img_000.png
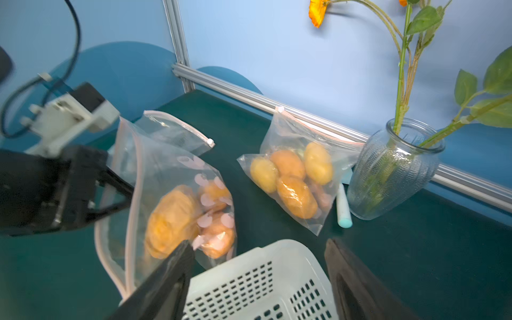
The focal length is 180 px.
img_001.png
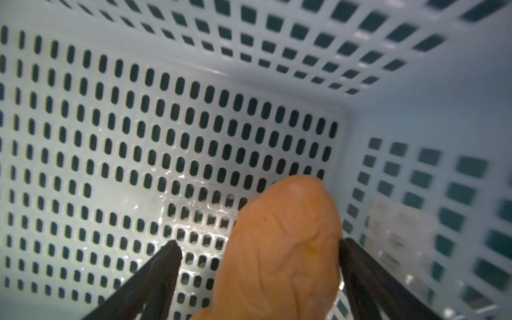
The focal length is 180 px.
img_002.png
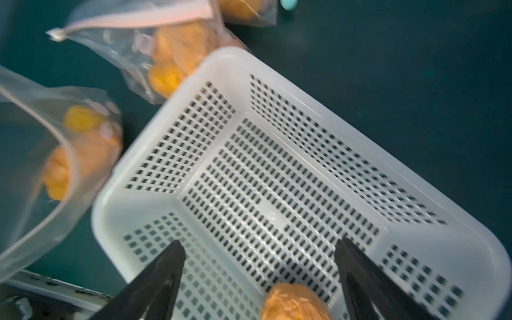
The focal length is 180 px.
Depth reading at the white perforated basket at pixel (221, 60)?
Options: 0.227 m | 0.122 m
0.227 m
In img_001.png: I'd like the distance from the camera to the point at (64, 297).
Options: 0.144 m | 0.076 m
0.144 m
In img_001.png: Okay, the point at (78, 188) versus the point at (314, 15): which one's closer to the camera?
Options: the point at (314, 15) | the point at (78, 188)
the point at (314, 15)
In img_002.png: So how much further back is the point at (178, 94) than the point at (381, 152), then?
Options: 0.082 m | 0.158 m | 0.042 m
0.042 m
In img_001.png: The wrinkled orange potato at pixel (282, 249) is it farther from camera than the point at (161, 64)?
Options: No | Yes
No
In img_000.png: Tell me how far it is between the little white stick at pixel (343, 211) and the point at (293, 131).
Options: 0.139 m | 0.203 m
0.203 m
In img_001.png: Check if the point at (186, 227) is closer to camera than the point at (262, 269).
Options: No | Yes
No
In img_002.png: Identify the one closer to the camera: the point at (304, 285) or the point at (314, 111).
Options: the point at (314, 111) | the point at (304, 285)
the point at (314, 111)
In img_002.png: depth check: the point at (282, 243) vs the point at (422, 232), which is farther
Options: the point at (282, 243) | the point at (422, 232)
the point at (282, 243)
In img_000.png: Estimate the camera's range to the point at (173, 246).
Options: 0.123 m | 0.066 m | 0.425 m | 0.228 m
0.228 m
